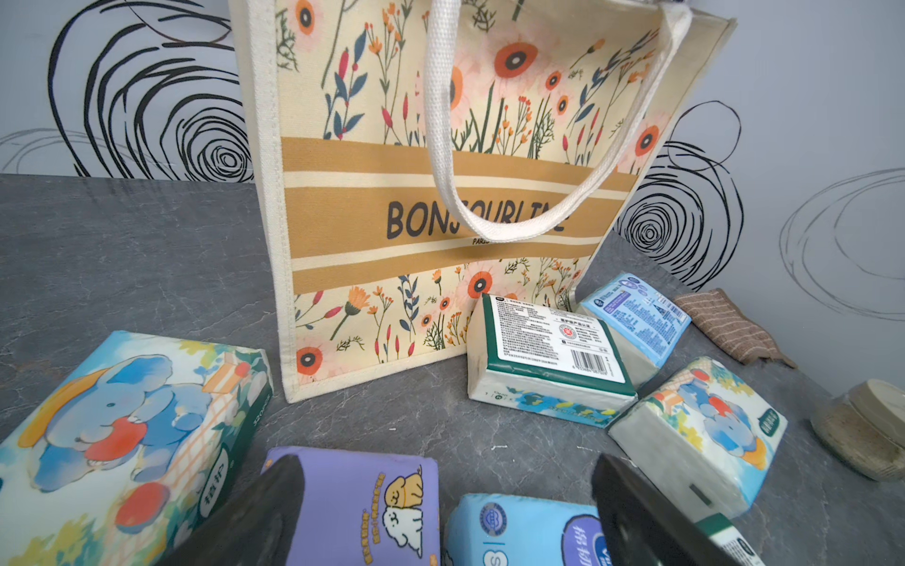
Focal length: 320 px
If the robot picked up the light blue tissue pack located at (x=627, y=303), which way would it have to carry it in the image to reach the handle located at (x=435, y=71), down or up?
A) up
B) down
A) up
Give the horizontal direction the light blue tissue pack located at (x=627, y=303) has to move in to be centred in the image.
A) left
B) right
A) left
Toward which side of the frame must the purple pack located at (x=369, y=517) be moved to get to the canvas bag located at (x=573, y=77)? Select left or right.
A) right
B) left
A) right
What's the vertical direction in the image for the gripper to retreat from the canvas bag located at (x=573, y=77)?
A) down
B) up
A) down
